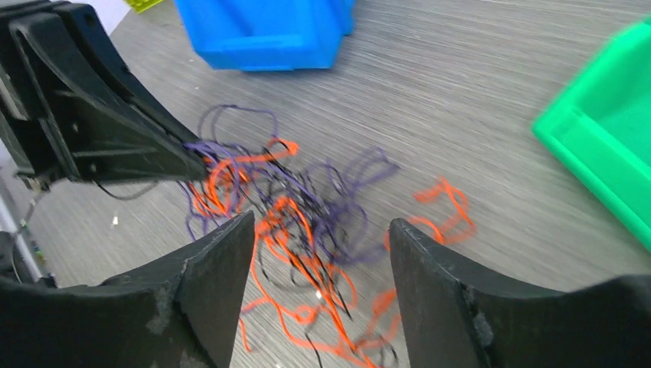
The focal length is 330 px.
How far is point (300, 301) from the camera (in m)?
0.27
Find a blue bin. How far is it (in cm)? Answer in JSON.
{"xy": [223, 23], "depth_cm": 36.5}
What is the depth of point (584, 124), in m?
0.19
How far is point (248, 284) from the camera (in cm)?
29.1
